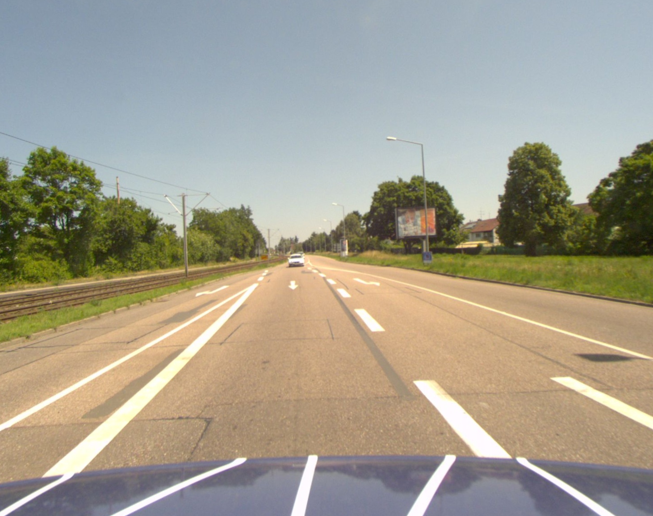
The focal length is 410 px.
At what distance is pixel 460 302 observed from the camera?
42.0ft

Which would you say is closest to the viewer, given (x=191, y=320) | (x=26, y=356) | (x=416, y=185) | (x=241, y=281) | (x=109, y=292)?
(x=26, y=356)

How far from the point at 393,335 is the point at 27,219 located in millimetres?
31912

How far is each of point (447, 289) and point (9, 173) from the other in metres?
30.4

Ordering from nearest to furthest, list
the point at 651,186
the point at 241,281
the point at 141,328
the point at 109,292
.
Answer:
the point at 141,328
the point at 109,292
the point at 241,281
the point at 651,186

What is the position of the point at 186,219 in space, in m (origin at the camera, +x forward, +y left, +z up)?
(35.32, 12.42, 3.42)

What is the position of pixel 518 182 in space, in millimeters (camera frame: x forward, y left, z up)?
(54217, -25051, 9881)

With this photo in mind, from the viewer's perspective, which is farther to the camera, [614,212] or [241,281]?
[614,212]

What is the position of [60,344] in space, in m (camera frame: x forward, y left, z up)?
(8.81, 5.90, -1.90)

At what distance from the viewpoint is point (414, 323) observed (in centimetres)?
941

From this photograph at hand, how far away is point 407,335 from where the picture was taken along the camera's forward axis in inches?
319

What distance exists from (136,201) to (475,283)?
42.1 m

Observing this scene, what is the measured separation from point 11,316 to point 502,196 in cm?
5337

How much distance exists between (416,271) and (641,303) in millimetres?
19429

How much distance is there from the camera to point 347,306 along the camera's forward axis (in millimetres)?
12406

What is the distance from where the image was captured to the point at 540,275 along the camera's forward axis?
56.0 ft

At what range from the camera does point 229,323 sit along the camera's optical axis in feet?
33.3

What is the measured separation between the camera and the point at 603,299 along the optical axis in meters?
12.1

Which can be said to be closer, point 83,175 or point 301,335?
point 301,335

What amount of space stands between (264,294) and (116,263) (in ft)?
109

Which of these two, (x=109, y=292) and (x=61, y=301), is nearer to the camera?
(x=61, y=301)

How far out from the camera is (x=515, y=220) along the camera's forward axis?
52708 mm

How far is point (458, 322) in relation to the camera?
9.42 m
